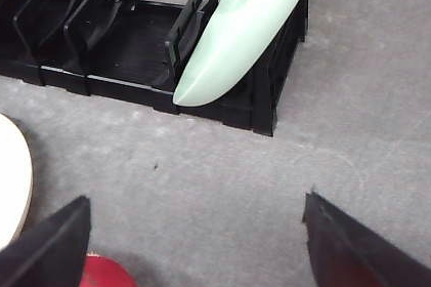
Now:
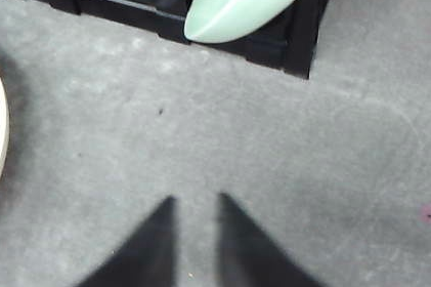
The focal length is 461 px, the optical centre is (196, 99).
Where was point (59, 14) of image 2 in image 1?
[73, 96]
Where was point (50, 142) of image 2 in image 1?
[65, 196]
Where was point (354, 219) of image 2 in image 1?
hidden
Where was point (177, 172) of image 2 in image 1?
[169, 213]
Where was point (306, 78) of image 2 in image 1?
[271, 135]
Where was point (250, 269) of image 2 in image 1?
on the gripper
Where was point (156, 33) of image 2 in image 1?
[151, 107]
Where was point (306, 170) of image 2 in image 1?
[273, 206]
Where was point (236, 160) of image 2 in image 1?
[217, 201]
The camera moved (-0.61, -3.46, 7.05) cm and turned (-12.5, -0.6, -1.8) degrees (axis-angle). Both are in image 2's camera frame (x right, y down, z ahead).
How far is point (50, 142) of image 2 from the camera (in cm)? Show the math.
In image 1: (65, 196)
Lens distortion: small
Corrected for the turn = (65, 196) rotated by (12.5, 0.6, 1.8) degrees = (71, 90)
Shift in y = 90 - 142 = -52 px
Pixels from centre = 90 - 99 = -9 px
Depth = (focal length * move down - pixels from centre * move ahead) / shift = (461 * (-3.46) - (-9) * 7.05) / (-52) = (-1595.06 - (-63.45)) / (-52) = -1531.61 / (-52) = 29.5 cm
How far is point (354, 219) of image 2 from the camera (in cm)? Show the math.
In image 1: hidden, so can't triangulate
Estimated depth ≈ 24.2 cm
